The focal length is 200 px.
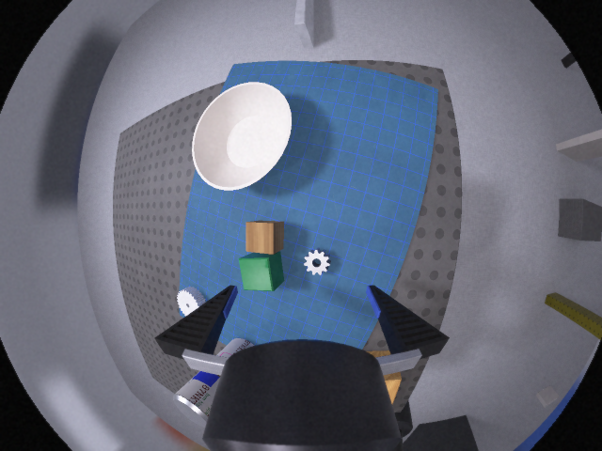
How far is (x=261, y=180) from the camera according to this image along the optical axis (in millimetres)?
217

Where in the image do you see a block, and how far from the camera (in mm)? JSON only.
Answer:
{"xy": [261, 272], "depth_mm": 187}

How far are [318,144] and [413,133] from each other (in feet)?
0.34

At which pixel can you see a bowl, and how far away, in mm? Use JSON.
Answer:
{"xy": [241, 135], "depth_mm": 215}

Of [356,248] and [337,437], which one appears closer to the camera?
[337,437]

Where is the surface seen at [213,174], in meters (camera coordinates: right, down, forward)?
(-0.099, -0.057, 0.204)

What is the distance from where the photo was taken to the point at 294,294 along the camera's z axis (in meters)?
0.22

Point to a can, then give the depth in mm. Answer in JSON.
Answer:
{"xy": [204, 388], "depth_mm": 138}

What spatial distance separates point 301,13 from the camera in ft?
2.04

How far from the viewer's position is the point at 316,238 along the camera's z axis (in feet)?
0.67

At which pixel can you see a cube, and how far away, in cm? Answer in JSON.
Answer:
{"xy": [264, 236], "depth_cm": 18.8}

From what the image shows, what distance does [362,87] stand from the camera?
7.03 inches

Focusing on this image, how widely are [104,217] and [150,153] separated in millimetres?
2381

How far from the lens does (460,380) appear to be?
2.406 feet

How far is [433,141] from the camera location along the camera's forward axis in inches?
6.50

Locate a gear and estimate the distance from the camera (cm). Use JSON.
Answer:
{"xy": [314, 264], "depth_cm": 20.1}

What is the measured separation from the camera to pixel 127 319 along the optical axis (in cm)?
158.2

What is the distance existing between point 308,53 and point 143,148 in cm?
107.1

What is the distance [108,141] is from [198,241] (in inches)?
108.30

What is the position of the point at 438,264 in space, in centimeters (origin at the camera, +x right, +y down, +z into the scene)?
(14.7, 4.2, 17.6)

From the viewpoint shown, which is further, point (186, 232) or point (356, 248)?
point (186, 232)

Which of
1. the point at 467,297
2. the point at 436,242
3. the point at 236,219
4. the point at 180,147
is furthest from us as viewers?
the point at 467,297
